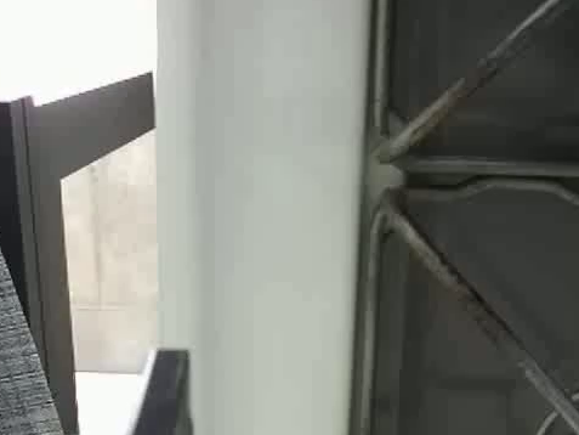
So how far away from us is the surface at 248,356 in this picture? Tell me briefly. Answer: 0.343 m, roughly.
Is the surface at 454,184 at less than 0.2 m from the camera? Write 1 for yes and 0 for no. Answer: 0
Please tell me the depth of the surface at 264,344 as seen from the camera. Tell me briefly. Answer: Around 0.341 m.
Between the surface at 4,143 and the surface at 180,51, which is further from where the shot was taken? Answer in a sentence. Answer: The surface at 4,143, it's more distant.
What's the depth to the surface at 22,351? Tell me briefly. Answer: 0.545 m or so.
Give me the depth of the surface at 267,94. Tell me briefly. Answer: Close to 0.318 m.
